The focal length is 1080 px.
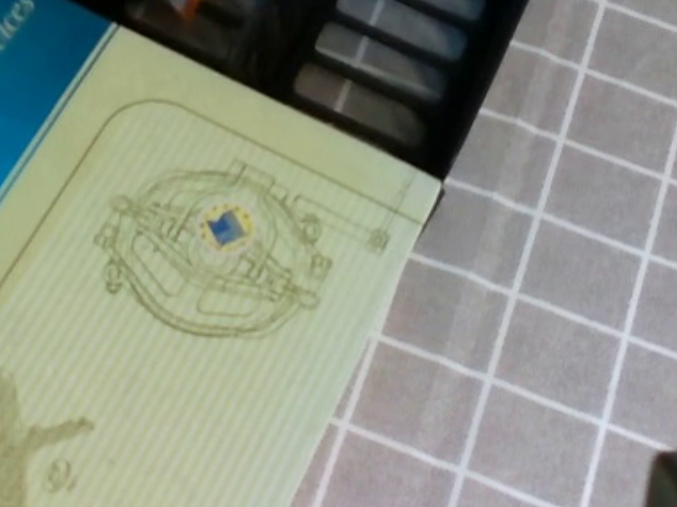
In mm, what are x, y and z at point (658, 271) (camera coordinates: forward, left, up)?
(449, -130, -7)

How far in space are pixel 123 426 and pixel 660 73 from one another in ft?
1.025

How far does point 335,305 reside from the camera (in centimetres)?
29.8

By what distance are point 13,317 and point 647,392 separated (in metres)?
0.254

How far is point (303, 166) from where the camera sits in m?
0.311

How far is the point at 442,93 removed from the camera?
18.10 inches

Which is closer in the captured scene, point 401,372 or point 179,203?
point 179,203

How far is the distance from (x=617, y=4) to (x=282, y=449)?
11.98 inches

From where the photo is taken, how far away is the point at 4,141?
11.83 inches

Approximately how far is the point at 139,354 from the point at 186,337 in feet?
0.043

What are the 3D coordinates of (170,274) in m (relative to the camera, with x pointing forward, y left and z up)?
(0.294, 0.046, -0.006)

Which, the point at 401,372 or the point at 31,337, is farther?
the point at 401,372

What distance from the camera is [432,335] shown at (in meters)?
0.422

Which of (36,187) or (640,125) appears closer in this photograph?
(36,187)

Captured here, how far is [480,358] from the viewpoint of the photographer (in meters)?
0.421

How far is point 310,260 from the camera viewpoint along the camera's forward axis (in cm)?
30.1

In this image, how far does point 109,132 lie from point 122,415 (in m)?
0.082

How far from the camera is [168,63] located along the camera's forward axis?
1.038 feet

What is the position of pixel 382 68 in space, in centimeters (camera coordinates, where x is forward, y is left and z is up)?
(46.1, -1.9, 7.9)

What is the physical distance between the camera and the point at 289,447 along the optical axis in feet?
0.924

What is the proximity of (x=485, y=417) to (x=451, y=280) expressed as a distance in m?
0.056
